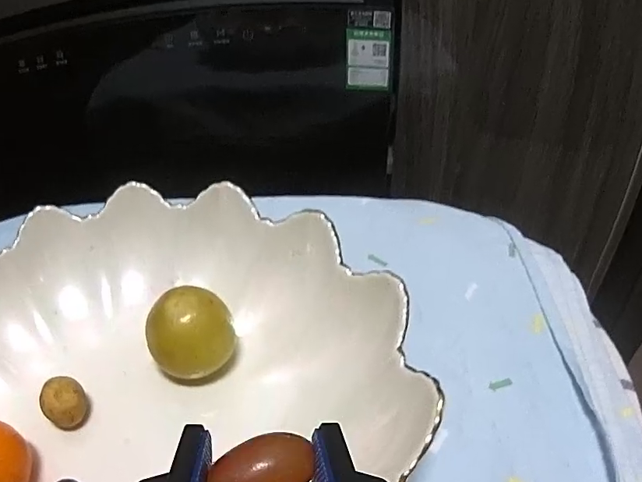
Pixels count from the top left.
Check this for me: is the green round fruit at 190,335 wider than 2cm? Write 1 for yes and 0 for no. 1
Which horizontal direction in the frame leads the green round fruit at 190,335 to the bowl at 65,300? Left
